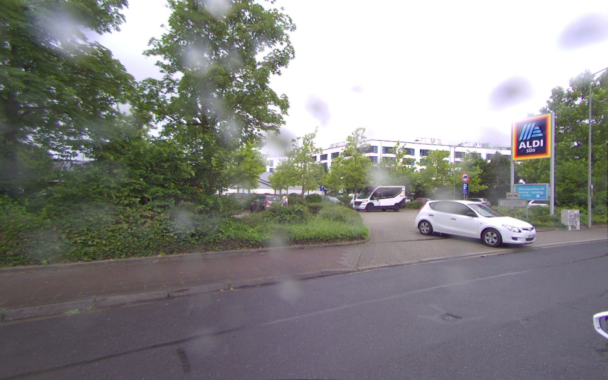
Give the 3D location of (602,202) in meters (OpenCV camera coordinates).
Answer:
(21.89, 0.73, 23.05)

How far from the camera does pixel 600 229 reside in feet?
50.9

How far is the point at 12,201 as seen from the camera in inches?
256

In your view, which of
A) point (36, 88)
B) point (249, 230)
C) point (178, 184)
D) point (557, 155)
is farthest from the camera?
point (557, 155)

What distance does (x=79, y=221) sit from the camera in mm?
6484

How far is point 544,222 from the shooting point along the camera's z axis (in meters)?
16.5

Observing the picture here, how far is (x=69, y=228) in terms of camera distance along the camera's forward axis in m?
6.48

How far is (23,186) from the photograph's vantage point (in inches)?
285

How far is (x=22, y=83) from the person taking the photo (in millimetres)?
5857

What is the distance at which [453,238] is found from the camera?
11.5 meters

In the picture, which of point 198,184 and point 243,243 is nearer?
point 243,243

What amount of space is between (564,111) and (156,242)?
31357mm

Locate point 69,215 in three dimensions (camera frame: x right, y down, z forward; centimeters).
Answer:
(-493, 47, 650)

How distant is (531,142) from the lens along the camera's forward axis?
18489 millimetres

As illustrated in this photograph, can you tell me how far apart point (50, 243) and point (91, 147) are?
8.44ft

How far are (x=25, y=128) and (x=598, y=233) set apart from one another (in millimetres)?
21682

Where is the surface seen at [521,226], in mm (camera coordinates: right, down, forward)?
(7159, 1101, 10391)

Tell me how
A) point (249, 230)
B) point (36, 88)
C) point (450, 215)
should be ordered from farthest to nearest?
1. point (450, 215)
2. point (249, 230)
3. point (36, 88)

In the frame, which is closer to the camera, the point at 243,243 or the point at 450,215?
the point at 243,243

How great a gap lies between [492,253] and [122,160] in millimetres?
10260

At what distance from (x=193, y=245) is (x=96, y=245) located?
1.98m

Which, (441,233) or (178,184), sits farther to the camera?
(441,233)

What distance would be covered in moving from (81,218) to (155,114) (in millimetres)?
4869
